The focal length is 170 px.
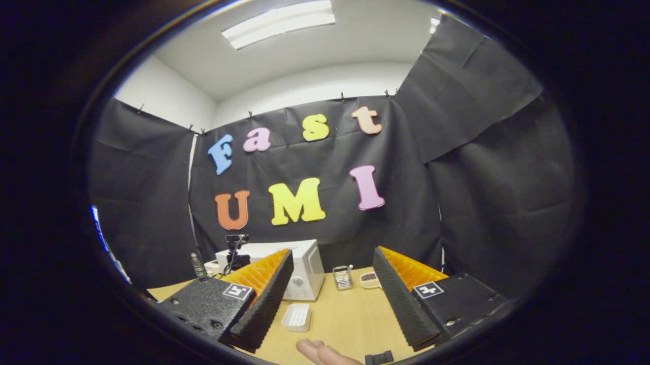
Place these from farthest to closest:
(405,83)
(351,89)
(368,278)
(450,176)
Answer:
(351,89) > (405,83) > (450,176) > (368,278)

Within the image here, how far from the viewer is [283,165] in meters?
1.131

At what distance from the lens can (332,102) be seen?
119.3cm

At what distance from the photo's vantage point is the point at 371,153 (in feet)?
3.537

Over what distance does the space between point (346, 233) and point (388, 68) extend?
2.137 meters

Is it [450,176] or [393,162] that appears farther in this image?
[393,162]

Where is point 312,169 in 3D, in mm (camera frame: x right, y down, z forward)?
(-102, -127, 1114)

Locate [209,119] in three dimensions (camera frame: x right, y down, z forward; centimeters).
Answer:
(-165.6, -105.6, 168.2)

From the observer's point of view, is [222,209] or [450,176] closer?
[450,176]

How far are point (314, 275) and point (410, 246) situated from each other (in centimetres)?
70.2

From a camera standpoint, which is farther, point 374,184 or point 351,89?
point 351,89

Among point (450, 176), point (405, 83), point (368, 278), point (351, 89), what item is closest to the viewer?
point (368, 278)

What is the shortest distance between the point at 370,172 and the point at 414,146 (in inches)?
16.27

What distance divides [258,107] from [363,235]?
1.793 m

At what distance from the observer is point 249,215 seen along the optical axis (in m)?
1.062

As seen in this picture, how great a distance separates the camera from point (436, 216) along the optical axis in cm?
93.5

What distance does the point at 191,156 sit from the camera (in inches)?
42.59

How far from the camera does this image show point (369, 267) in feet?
2.628

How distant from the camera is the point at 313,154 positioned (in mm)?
1126

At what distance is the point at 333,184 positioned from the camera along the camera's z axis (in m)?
1.076

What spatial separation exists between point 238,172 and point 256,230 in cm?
52.1

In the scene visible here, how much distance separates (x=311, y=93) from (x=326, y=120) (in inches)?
25.40

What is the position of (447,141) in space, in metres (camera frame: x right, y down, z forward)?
(0.691, -0.288, 0.721)
